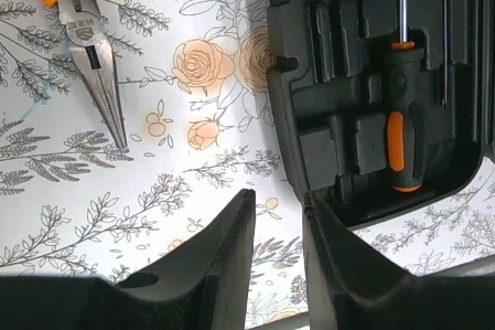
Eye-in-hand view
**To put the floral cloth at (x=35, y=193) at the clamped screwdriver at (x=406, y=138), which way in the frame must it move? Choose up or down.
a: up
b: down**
a

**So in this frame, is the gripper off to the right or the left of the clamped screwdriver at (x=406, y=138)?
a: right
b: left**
b

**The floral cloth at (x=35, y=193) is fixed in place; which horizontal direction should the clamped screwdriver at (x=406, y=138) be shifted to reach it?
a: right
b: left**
b

